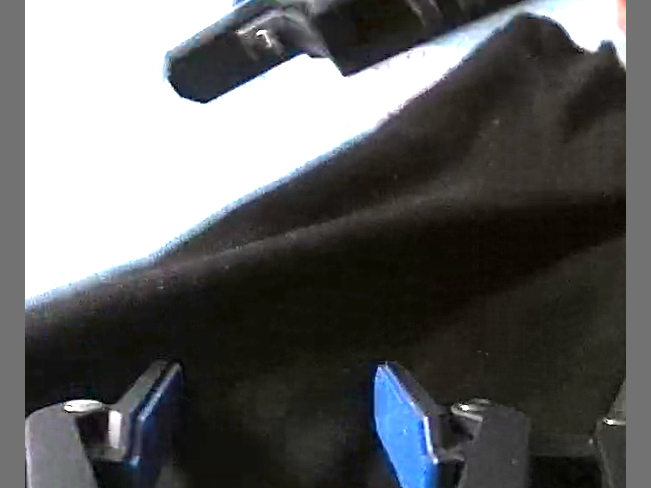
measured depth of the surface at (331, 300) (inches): 6.5
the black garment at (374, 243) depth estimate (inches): 6.7
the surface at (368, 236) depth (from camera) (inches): 6.7
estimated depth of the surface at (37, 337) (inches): 5.4
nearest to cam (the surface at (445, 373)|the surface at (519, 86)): surface at (445, 373)
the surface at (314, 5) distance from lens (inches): 5.0
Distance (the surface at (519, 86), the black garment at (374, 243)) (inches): 4.0
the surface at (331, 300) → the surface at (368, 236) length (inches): 0.8
